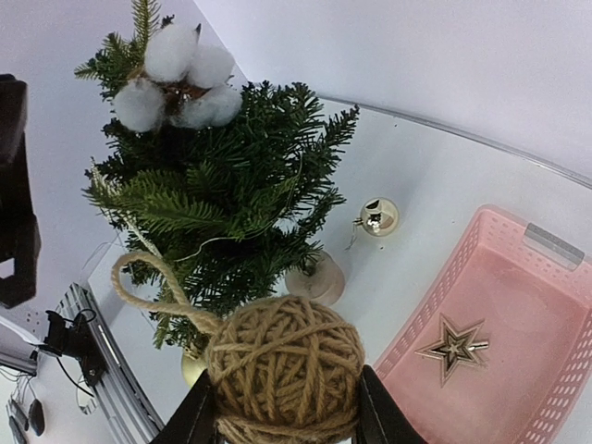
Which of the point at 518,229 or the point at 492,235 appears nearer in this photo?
the point at 518,229

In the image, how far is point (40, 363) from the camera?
0.656 metres

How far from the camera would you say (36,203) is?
57.2 cm

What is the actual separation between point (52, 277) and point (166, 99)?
0.758 meters

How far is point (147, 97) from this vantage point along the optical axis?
164 millimetres

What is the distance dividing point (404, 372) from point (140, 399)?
46.9cm

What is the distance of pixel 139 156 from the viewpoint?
199 millimetres

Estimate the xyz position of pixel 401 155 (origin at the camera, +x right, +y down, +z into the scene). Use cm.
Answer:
(19.3, -11.5, 51.7)

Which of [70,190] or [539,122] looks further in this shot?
[70,190]

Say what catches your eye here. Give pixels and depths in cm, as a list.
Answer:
- jute twine ball (284, 371): 7.4 cm
- wooden star (452, 347): 33.8 cm
- pink basket (555, 304): 30.0 cm
- tree (214, 203): 19.2 cm

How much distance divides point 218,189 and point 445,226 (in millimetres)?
360

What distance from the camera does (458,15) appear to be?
1.060ft

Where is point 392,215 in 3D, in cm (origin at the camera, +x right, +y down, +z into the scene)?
(14.6, -0.9, 43.5)

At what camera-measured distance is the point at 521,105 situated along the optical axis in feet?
1.211

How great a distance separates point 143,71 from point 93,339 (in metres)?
0.667

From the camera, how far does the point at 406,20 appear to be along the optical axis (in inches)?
15.31

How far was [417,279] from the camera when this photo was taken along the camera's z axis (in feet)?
1.337

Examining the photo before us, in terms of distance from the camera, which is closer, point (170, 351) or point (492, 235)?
point (492, 235)
